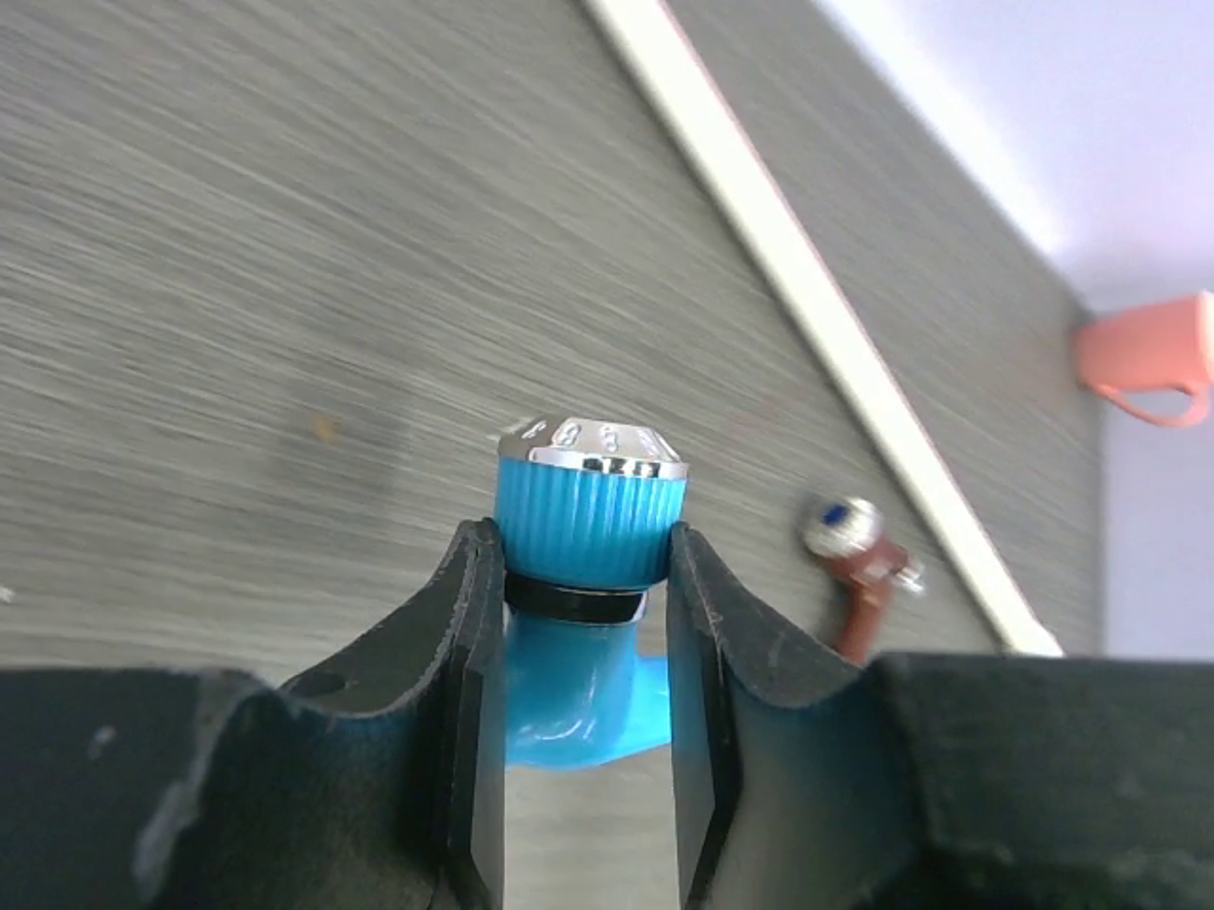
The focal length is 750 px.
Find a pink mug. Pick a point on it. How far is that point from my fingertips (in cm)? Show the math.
Where the fingertips would meet: at (592, 550), depth ≈ 14.9 cm
Pink mug: at (1144, 349), depth ≈ 65.3 cm
Ahead = object depth - fingertip depth = 65.3 - 14.9 = 50.4 cm
Right of the fingertips ≈ 47.8 cm
Down from the fingertips ≈ -11.5 cm
Straight-line distance = √(ahead² + right² + down²) = √(50.4² + 47.8² + (-11.5)²) = 70.4 cm
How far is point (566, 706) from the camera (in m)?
0.140
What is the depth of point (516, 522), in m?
0.139
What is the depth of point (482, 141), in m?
0.286
